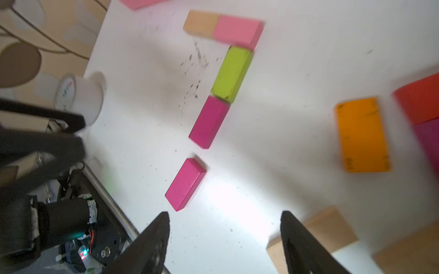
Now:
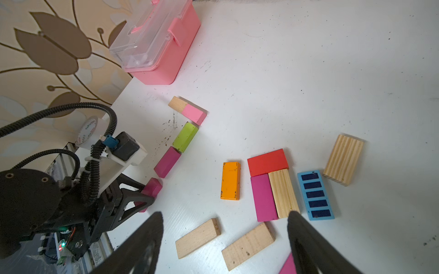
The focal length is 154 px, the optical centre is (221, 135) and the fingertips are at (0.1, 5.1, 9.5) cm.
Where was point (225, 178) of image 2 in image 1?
[352, 134]
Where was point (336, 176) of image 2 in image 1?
out of view
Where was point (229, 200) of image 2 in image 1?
[372, 172]
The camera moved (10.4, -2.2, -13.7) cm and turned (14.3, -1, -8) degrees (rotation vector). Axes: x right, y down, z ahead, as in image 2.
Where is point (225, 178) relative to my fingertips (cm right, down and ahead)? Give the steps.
Match in image 1: (352, 134)
Lens distortion: small
Without the rotation = (352, 134) rotated by (-14.3, 1, 8) degrees = (359, 193)
Shift in x = 359 - 225 = 134 px
Pixels from centre = 359 - 221 = 138 px
Depth = (focal length × move right - pixels from centre × move ahead) / shift = (154 × 10.4 - 138 × (-13.7)) / 134 = (1601.6 - (-1890.6)) / 134 = 3492.2 / 134 = 26.1 cm
Right of the camera ≈ 0.7 cm
Down from the camera ≈ 6.9 cm
Offset = (right, down, depth) - fingertips = (0.7, 6.9, 26.1) - (0.1, 5.1, 9.5) = (0.6, 1.8, 16.6) cm
Between the fingers? no
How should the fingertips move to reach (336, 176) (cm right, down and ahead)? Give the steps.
Match in image 1: out of view, so can't triangulate
Depth ≈ 20.6 cm
Right of the camera ≈ 15.4 cm
Down from the camera ≈ 5.2 cm
Offset = (right, down, depth) - fingertips = (15.4, 5.2, 20.6) - (0.1, 5.1, 9.5) = (15.3, 0.1, 11.1) cm
Between the fingers? no
